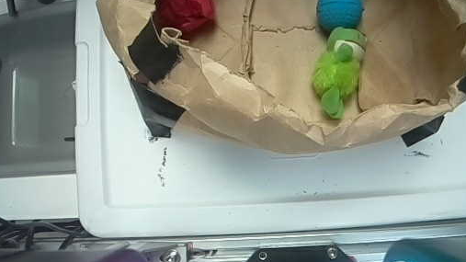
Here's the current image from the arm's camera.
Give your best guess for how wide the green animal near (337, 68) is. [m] 0.036 m
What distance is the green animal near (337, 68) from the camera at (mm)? 249 mm
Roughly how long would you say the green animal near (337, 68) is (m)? 0.072 m
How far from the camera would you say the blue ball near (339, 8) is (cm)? 24.9 cm
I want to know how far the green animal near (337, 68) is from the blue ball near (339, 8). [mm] 51 mm
